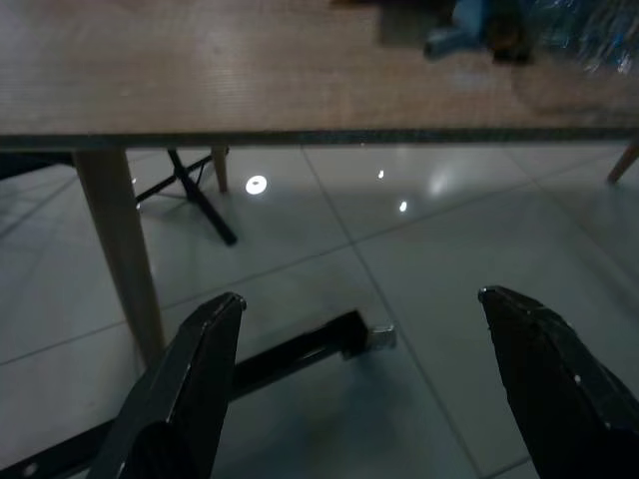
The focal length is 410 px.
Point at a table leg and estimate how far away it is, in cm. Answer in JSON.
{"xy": [118, 250], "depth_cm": 45.6}
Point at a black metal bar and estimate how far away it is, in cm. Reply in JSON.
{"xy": [289, 344], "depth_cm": 77.4}
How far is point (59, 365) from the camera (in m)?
0.873
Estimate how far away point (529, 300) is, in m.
0.101
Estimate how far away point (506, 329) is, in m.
0.096
